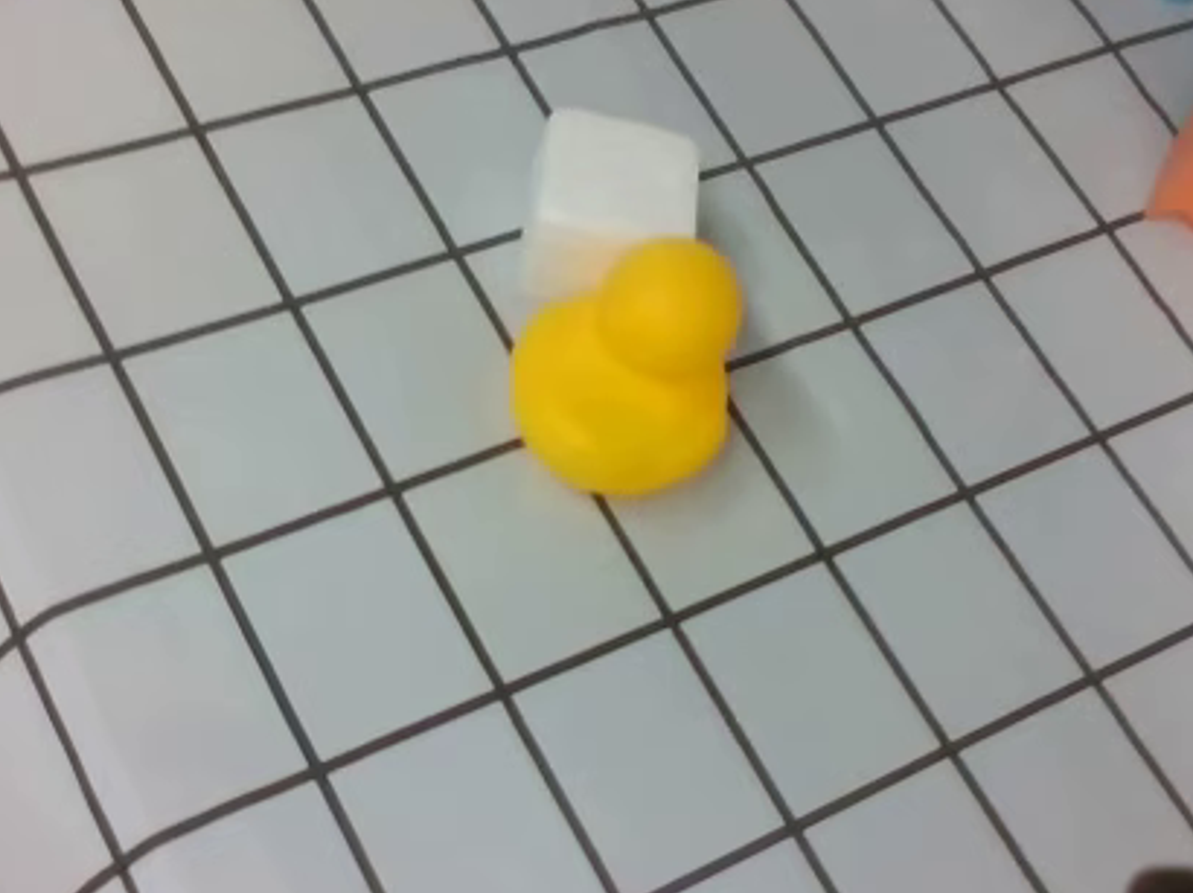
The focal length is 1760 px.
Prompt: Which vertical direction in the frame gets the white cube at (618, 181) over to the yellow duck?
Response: down

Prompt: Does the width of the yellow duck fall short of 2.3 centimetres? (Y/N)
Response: N.

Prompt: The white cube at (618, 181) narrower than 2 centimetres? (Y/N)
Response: N.

